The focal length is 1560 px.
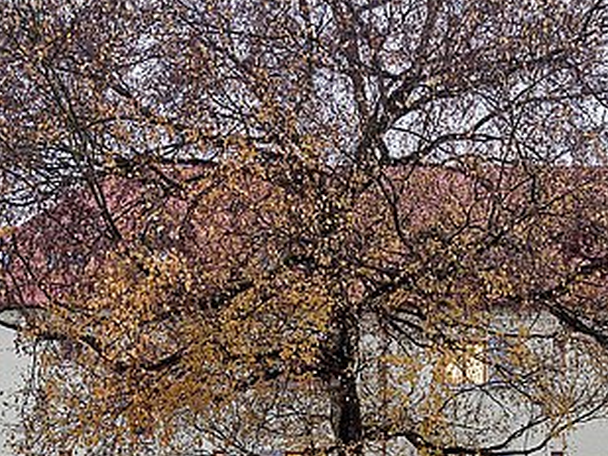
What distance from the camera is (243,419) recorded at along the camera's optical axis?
18.1 meters

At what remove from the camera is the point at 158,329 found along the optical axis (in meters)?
14.5

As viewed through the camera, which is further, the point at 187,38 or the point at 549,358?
the point at 549,358

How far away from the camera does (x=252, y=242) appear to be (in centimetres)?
1446

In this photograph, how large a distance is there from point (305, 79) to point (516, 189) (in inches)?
89.7

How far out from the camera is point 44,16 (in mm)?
14508

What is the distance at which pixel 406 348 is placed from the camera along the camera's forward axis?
1629 centimetres

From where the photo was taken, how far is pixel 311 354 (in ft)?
48.4

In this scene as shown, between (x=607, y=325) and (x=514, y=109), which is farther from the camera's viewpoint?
(x=607, y=325)

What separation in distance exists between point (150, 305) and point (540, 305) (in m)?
4.93

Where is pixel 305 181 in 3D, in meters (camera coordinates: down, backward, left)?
(-0.43, -14.40, -0.02)

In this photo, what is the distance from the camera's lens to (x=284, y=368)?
51.7 feet

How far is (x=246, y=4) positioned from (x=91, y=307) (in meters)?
3.47

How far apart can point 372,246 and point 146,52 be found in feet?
9.46

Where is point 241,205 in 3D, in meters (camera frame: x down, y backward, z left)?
(-0.21, -14.46, 0.58)

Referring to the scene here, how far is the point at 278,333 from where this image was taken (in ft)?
48.0

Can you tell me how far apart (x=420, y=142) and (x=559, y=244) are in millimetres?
1762

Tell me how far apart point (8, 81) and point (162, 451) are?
4.91 meters

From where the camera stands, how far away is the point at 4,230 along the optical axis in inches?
561

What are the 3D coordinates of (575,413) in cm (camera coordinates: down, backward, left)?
(216, -1793, -315)

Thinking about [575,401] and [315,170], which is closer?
[315,170]
